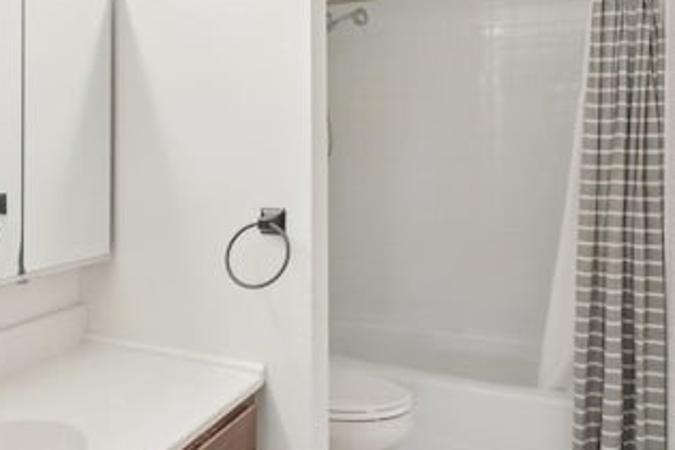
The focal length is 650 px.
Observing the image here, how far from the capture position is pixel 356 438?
2.29m

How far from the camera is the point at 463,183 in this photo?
3486 mm

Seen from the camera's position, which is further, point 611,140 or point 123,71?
point 611,140

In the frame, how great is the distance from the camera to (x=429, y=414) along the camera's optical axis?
293 cm

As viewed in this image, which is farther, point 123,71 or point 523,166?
point 523,166

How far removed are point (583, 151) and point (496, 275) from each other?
1.00m

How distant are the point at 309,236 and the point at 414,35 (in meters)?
2.17

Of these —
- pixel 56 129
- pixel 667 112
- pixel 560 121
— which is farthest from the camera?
pixel 560 121

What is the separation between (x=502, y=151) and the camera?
11.1 feet

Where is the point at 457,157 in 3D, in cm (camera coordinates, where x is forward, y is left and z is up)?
(348, -60, 36)

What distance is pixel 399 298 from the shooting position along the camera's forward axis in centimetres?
365

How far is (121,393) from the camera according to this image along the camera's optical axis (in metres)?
1.52

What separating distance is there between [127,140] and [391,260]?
6.94 ft

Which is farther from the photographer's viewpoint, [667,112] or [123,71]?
[667,112]

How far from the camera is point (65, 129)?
165 centimetres

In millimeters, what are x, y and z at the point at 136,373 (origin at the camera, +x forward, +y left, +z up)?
(1646, 513, -372)

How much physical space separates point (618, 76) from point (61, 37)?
79.8 inches

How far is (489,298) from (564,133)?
90 centimetres

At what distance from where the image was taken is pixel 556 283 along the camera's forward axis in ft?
9.67

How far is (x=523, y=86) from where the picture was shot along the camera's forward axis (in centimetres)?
333

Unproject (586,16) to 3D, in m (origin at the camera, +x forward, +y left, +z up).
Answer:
(3.14, -1.14, 0.99)

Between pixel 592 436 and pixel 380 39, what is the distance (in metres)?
2.07

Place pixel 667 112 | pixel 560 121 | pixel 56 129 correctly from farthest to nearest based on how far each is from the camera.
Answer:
pixel 560 121 > pixel 667 112 > pixel 56 129
